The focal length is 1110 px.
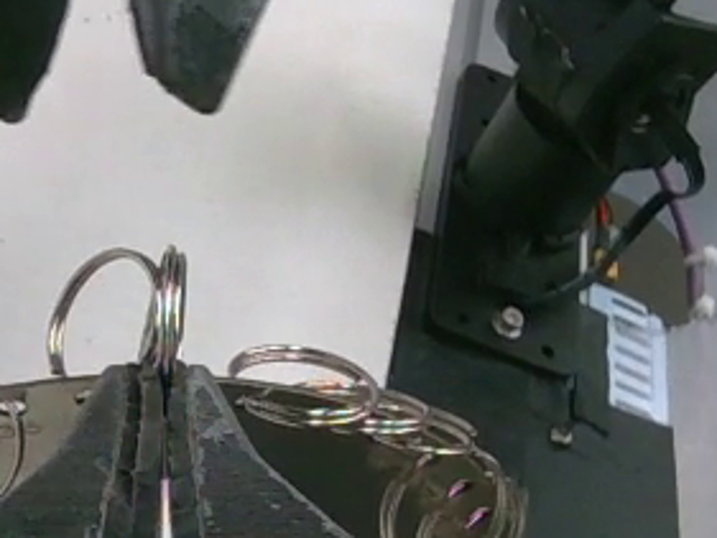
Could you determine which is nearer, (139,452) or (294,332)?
(139,452)

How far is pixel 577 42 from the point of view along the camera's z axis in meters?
0.46

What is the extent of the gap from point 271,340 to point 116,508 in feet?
1.19

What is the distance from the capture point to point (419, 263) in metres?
0.52

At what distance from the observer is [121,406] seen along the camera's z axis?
0.12 metres

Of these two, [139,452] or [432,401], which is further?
[432,401]

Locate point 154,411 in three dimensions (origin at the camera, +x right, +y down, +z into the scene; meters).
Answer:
(-0.023, 0.016, 0.122)

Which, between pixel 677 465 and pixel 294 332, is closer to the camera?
pixel 294 332

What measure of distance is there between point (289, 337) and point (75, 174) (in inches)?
4.62

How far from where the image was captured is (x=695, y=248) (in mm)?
596

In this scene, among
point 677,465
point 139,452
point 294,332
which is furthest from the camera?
point 677,465

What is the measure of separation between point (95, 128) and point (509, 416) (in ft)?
0.72

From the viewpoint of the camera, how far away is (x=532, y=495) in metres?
0.45

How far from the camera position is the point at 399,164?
0.56 meters

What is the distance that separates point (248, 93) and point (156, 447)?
0.46 m

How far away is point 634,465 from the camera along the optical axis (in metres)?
0.49

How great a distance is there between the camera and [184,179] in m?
0.49

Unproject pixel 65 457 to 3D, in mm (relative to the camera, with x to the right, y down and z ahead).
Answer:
(-28, 18, 104)

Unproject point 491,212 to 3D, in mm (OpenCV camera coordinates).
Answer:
(59, -26, 534)

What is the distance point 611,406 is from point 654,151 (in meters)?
0.11

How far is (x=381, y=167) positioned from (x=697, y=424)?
18.4 cm

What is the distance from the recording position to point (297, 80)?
0.57m

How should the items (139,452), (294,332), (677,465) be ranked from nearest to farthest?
(139,452), (294,332), (677,465)
